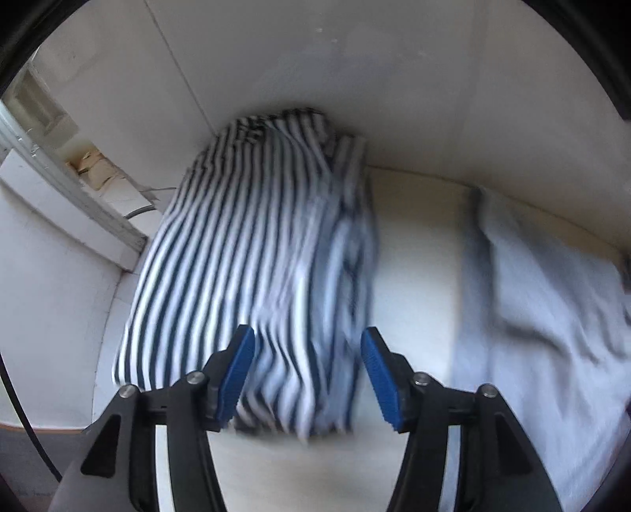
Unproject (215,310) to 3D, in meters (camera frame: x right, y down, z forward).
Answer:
(-0.052, 0.024, 0.125)

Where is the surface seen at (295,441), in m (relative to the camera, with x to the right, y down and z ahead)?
(-0.009, 0.101, 0.113)

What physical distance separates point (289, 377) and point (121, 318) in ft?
4.633

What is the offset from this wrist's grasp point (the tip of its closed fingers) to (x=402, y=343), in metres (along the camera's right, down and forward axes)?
(0.055, 0.011, 0.000)

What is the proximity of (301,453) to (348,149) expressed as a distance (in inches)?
7.85

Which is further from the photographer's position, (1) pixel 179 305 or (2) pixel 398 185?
(2) pixel 398 185

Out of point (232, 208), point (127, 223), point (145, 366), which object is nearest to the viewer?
point (145, 366)

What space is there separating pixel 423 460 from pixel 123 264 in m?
1.536

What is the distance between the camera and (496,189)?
16.6 centimetres

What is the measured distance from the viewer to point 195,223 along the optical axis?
0.146 m

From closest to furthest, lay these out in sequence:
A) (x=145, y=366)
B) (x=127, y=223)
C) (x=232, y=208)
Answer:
(x=145, y=366), (x=232, y=208), (x=127, y=223)

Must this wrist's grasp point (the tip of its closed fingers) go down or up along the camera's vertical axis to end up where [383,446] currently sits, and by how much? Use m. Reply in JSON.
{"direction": "down", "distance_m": 0.065}

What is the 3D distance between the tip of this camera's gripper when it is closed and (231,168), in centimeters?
12.4

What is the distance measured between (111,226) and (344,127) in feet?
4.422

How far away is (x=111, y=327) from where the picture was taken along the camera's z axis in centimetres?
101.7

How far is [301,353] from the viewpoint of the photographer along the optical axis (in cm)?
10.7

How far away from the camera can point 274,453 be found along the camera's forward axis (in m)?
0.111

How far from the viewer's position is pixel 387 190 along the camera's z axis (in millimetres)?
175

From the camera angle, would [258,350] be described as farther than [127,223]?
No

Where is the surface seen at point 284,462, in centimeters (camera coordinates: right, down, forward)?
(-1.6, 11.5, 10.8)

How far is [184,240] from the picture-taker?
0.462 feet

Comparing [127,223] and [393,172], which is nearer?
[393,172]

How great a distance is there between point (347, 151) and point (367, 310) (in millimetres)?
109

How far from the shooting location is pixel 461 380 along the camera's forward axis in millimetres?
114

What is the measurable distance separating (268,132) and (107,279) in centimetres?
146.3

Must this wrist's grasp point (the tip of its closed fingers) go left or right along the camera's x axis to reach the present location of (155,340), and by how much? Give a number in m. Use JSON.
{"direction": "left", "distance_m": 0.090}

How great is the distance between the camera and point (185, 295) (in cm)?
12.9
